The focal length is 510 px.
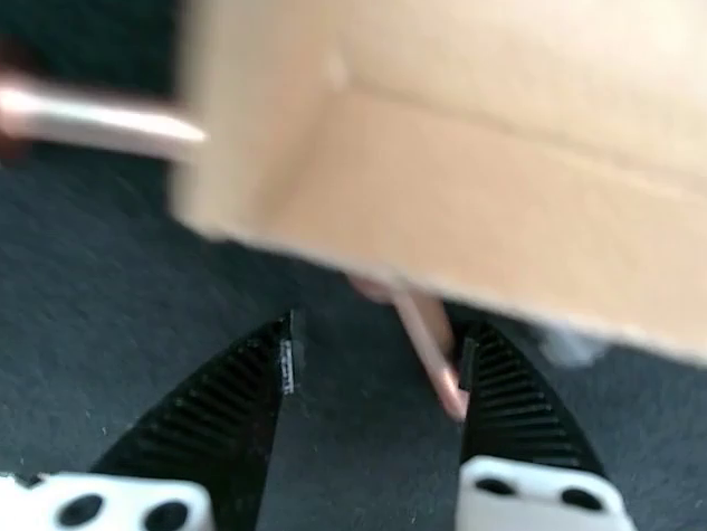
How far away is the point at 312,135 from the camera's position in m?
0.08

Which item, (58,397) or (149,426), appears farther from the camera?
(58,397)

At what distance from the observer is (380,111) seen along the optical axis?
8.2cm

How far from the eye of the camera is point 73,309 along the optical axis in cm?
13.7

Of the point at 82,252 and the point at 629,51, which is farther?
the point at 82,252

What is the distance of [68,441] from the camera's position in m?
0.19

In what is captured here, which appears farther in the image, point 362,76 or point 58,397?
point 58,397

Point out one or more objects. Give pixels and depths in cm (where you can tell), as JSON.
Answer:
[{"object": "bolt", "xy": [428, 340], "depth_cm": 12.1}, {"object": "box", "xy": [499, 220]}]

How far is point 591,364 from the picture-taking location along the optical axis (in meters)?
0.13

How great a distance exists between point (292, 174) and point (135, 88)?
0.03 m

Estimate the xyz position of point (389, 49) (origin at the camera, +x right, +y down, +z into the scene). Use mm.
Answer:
(5, -32, 75)

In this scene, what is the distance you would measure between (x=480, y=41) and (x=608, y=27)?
0.02 meters

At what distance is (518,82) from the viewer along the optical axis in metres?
0.07

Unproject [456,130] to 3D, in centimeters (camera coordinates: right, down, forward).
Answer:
(1.6, -2.2, 8.2)

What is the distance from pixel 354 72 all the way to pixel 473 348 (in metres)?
0.07

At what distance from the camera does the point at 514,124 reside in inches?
3.11

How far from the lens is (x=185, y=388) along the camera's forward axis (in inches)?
3.77
